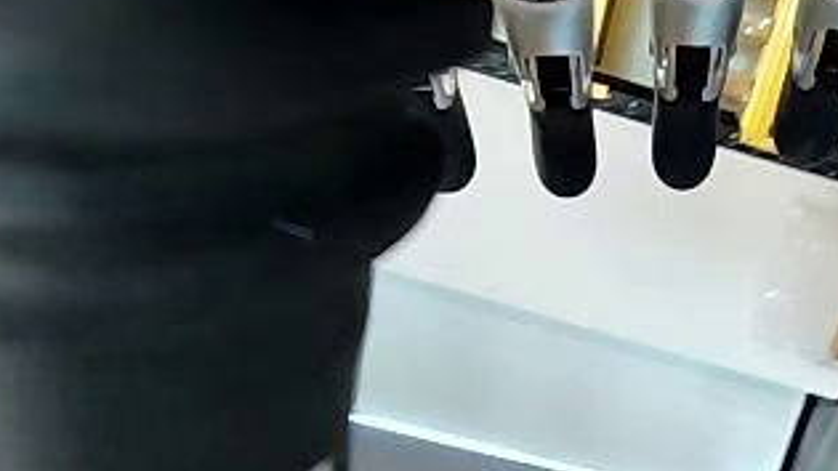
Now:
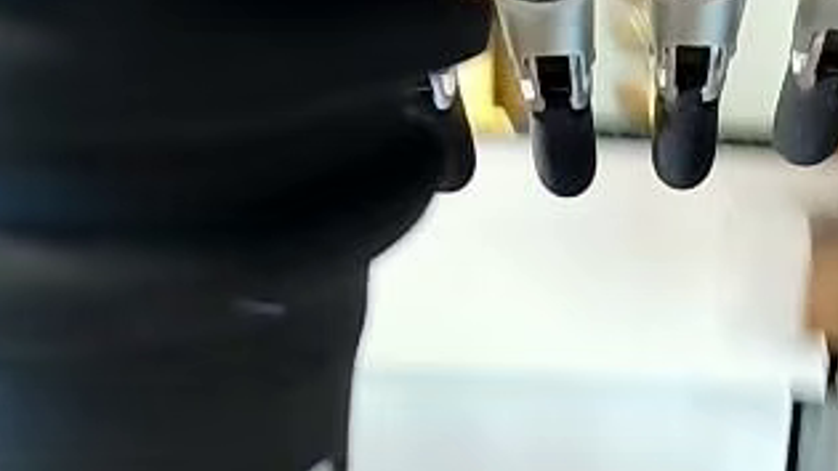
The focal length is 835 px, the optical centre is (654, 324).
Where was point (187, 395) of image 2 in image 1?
on the gripper
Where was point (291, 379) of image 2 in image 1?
on the gripper
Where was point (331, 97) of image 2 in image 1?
on the gripper
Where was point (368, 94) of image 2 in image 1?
on the gripper
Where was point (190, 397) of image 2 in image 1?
on the gripper
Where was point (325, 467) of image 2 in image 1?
on the gripper
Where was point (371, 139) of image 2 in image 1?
on the gripper
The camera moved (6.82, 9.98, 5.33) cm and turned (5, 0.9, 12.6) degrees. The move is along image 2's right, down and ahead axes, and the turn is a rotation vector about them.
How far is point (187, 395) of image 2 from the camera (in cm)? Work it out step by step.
Match in image 1: it moves with the camera, so can't triangulate
Estimated depth ~ 5.9 cm
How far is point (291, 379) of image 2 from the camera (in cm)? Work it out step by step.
Match in image 1: it moves with the camera, so can't triangulate
Estimated depth ~ 6.4 cm
